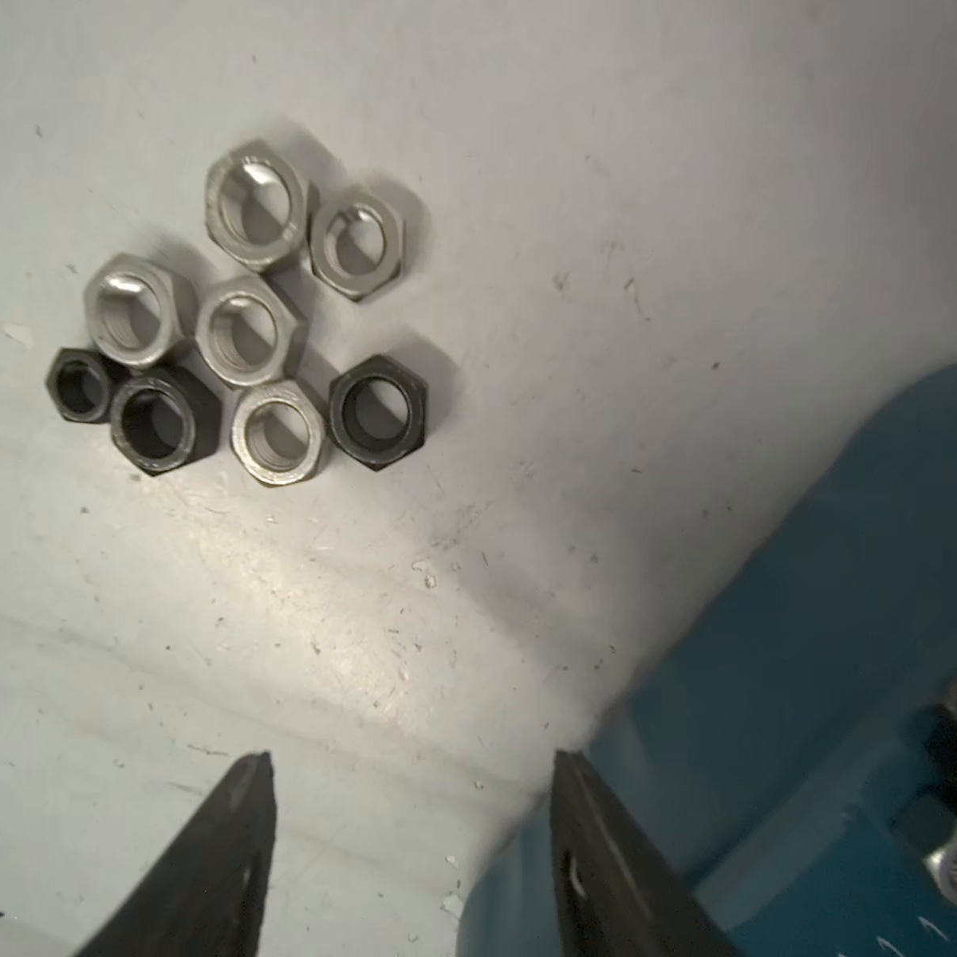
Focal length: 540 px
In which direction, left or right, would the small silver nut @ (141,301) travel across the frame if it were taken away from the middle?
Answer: left
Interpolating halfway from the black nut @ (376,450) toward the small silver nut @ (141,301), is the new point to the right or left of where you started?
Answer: left
